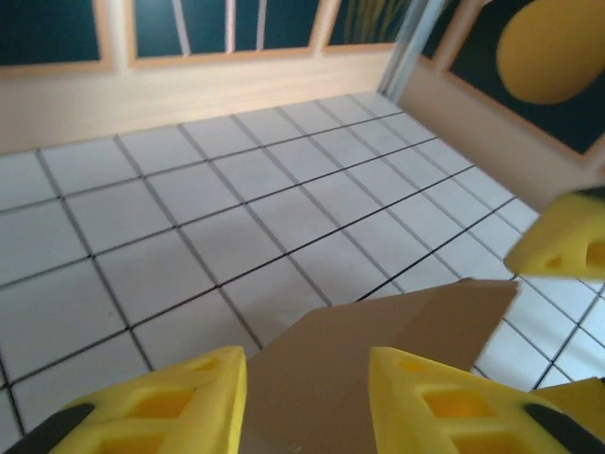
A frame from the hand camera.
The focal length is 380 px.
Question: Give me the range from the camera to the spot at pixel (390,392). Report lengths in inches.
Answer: 2.9 in.

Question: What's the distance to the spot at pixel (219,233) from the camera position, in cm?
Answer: 47.5 cm.

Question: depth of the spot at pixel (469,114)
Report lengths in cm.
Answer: 77.8 cm.

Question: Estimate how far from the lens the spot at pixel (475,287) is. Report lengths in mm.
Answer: 229 mm.

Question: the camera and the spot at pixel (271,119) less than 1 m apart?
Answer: Yes.

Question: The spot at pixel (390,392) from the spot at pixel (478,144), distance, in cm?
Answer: 81.7 cm.

